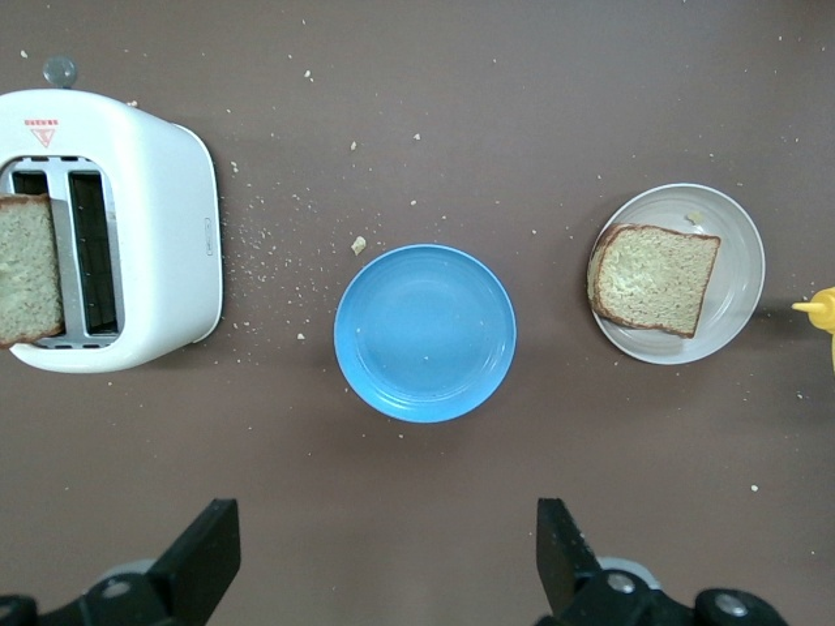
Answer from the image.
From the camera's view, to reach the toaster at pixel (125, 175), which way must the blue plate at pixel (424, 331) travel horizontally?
left

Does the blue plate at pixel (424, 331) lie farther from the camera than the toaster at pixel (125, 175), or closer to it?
farther

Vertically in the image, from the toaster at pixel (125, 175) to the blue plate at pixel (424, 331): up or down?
down

